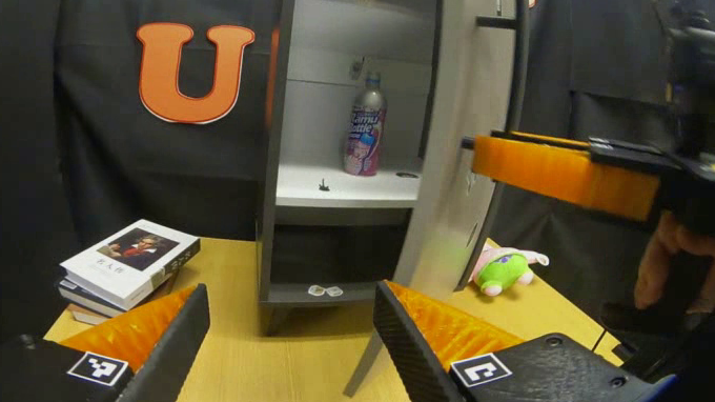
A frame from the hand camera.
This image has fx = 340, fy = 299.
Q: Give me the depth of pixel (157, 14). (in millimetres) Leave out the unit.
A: 612
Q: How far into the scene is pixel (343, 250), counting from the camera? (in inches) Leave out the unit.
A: 26.6
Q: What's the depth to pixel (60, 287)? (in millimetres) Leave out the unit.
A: 407
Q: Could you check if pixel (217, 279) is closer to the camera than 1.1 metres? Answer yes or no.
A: yes
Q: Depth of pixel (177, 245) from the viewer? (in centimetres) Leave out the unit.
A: 59.6
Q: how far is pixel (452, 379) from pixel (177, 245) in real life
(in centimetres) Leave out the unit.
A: 63.9
